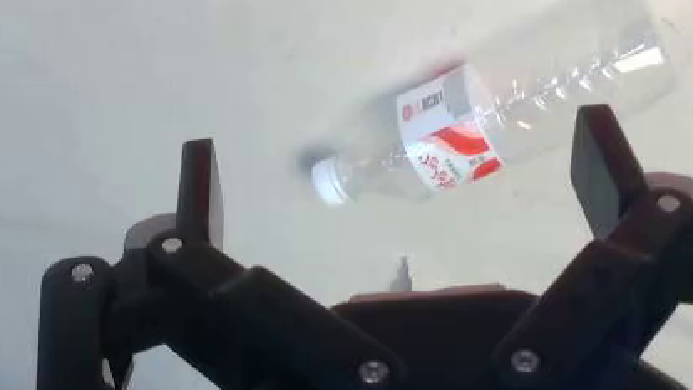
Physically, the bottle is about 22.7 centimeters in length.
In this image, the depth of the bottle is roughly 60.0 centimeters.
